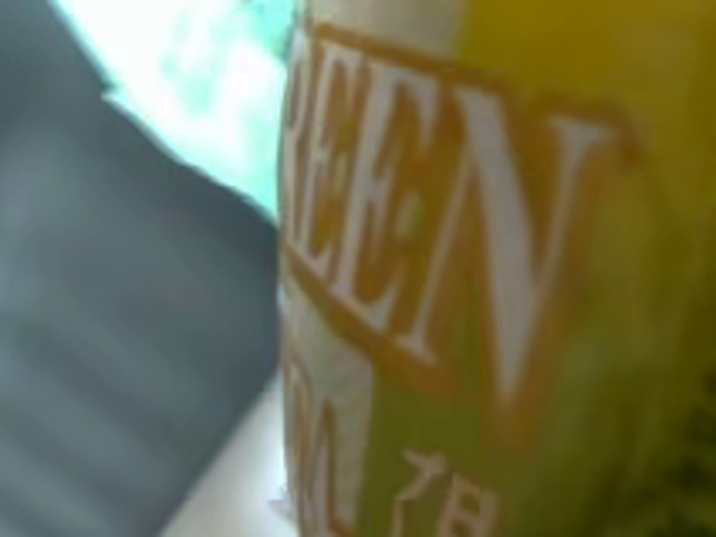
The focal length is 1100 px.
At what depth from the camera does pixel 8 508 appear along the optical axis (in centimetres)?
19.0

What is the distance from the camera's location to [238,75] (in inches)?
5.19

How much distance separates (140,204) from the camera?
0.543 ft

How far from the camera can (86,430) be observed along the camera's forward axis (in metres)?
0.180

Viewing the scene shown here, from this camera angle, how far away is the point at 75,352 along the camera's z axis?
0.177m

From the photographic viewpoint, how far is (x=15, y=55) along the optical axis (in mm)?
160

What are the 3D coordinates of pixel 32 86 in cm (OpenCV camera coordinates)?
(-4.5, -2.5, 16.2)

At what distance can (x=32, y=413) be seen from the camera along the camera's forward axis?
0.599 feet

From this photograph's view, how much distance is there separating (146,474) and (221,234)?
0.044 meters

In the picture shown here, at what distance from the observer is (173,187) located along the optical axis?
163 millimetres

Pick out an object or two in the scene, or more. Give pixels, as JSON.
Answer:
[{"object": "green packet", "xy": [548, 352]}]

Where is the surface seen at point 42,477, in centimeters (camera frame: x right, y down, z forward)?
(-5.2, 3.5, 18.6)
